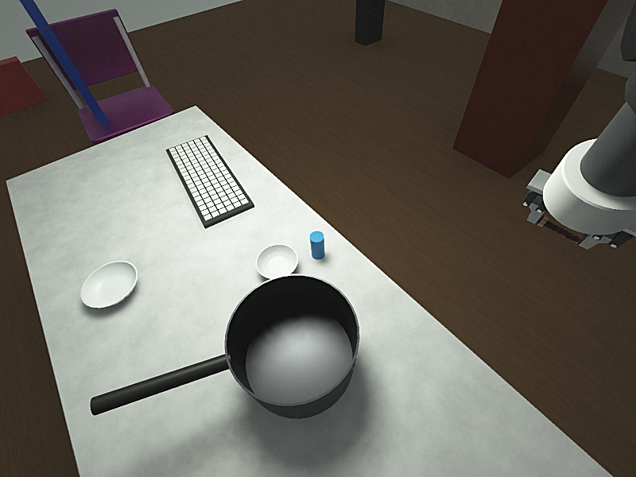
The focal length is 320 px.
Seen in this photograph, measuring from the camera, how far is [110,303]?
2.093ft

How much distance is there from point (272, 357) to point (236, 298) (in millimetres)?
146

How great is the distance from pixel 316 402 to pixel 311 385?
10.4 centimetres

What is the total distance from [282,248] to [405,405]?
0.375 m

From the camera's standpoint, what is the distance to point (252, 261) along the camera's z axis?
2.273 feet

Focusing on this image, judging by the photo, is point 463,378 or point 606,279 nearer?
point 463,378

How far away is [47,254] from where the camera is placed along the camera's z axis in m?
0.735

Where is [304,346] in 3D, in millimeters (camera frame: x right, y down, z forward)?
(-25, 193, 568)

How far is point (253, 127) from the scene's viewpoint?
95.14 inches

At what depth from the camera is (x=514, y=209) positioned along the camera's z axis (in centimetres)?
178.0

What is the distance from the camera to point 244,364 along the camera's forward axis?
544 mm

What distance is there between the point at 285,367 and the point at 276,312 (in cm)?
10.4

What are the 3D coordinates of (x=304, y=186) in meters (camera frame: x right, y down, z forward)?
(-0.087, -0.325, 1.981)

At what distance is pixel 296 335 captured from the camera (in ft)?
1.909

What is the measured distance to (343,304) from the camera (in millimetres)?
519

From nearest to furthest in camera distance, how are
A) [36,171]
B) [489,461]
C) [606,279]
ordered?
[489,461] < [36,171] < [606,279]

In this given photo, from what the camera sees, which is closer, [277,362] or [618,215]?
[618,215]
